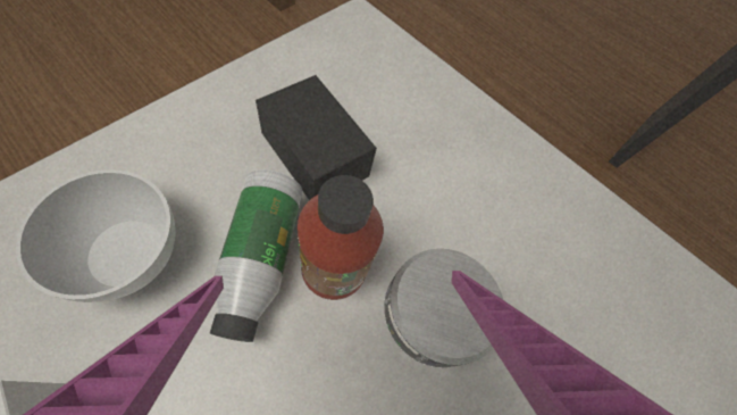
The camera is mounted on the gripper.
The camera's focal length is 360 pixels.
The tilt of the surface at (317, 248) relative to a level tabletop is 59°.
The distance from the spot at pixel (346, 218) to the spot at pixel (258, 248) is 90 mm.
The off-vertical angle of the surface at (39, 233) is 10°.
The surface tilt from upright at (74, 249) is 35°.
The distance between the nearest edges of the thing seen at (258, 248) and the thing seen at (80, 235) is 34 mm.
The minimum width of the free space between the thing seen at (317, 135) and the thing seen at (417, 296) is 89 mm.
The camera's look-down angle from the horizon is 61°.
